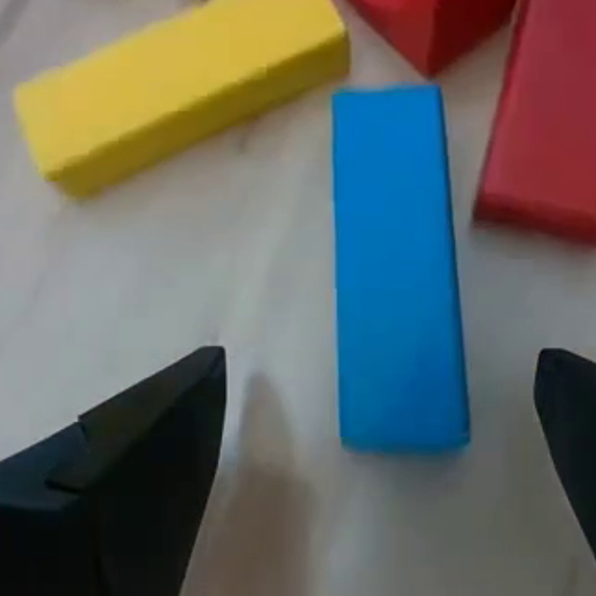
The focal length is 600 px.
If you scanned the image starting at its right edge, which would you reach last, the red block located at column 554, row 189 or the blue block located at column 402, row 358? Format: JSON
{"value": "the blue block"}
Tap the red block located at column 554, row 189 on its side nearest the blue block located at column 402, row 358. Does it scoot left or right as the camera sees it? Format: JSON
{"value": "right"}
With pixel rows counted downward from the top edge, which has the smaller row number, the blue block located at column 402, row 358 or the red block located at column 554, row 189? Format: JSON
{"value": "the red block"}
